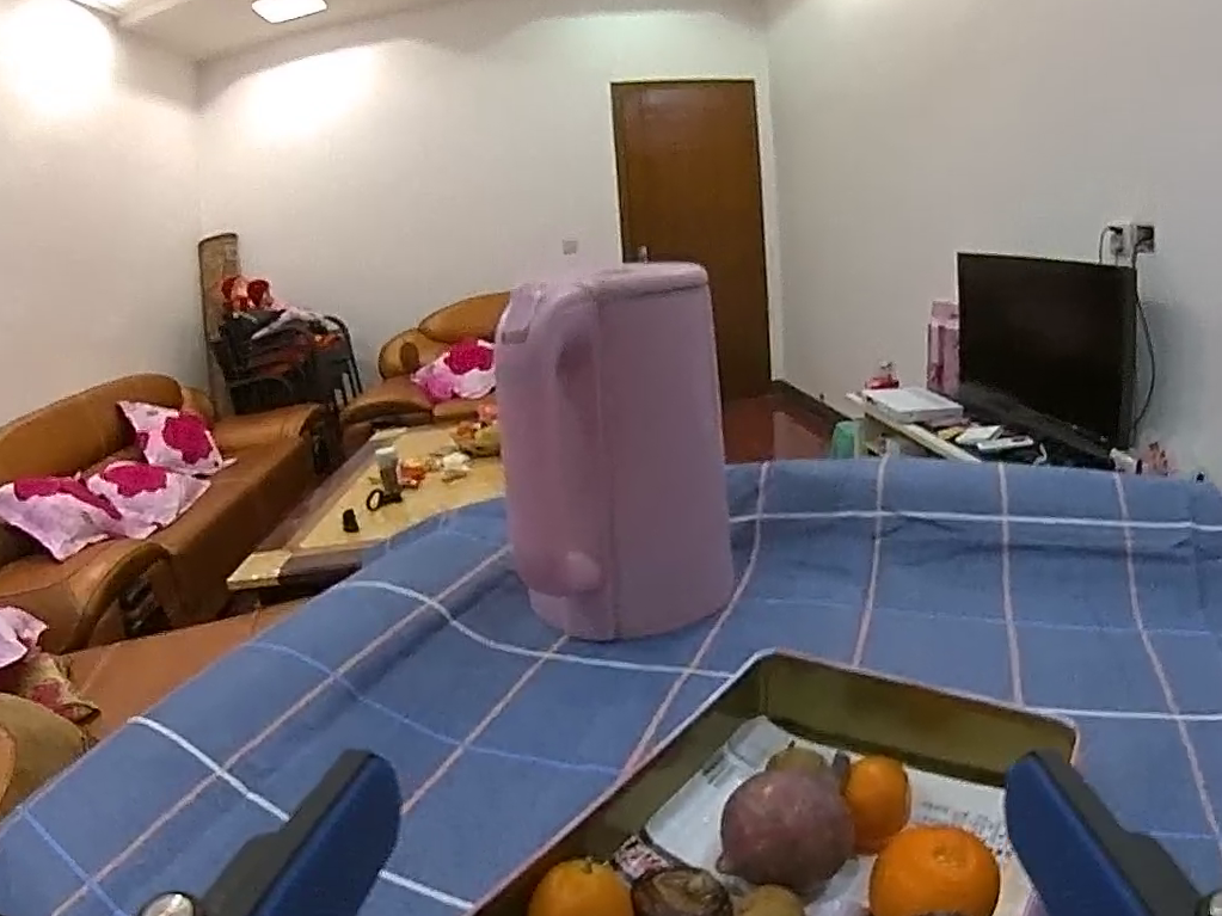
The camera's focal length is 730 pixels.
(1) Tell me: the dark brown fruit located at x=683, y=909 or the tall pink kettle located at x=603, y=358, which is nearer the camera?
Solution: Closer: the dark brown fruit
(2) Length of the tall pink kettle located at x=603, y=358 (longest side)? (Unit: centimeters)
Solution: That's around 21.2 cm.
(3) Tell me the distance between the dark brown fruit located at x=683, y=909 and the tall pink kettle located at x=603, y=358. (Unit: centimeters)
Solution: About 27.5 cm, straight-line.
